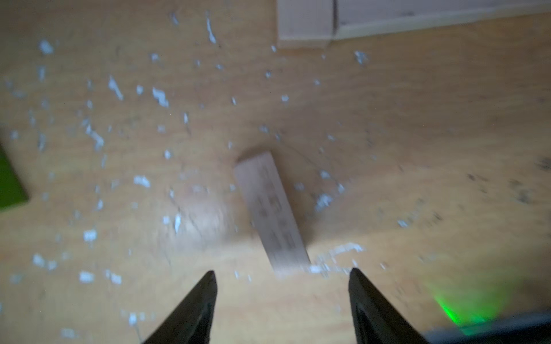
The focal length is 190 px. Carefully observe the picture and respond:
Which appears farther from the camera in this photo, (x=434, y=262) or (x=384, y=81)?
(x=434, y=262)

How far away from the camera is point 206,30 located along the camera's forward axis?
106mm

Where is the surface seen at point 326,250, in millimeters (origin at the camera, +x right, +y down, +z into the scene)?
(35, 51, 134)

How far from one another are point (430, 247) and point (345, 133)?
0.338 feet

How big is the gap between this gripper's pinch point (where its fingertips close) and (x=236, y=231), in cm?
4.5

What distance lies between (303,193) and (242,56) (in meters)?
0.085

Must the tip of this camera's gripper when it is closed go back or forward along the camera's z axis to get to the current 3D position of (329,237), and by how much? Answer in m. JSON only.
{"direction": "forward", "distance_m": 0.038}

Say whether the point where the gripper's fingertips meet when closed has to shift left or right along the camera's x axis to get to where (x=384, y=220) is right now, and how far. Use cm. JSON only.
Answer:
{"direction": "right", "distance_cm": 7.4}

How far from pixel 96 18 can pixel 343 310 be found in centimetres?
23.1

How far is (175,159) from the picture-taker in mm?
117

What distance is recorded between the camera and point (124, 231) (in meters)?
0.123

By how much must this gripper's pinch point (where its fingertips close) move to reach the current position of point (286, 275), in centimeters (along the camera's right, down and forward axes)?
(0.6, 1.9, 4.2)

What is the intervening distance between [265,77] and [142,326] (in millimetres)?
179

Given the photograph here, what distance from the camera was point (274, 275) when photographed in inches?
5.35

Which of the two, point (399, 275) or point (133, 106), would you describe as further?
point (399, 275)

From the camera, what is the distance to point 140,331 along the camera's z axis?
137mm

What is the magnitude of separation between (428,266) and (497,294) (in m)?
0.069

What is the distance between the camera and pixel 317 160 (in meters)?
0.122

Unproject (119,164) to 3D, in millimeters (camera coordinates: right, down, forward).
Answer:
(-94, -4, 116)

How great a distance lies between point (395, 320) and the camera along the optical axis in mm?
64

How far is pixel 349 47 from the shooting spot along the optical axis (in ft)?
0.370

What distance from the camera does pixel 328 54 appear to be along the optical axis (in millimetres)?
113

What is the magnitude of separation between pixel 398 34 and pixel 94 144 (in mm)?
189

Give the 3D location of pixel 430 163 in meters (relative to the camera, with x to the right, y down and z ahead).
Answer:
(0.103, -0.005, 0.129)

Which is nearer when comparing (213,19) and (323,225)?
(213,19)
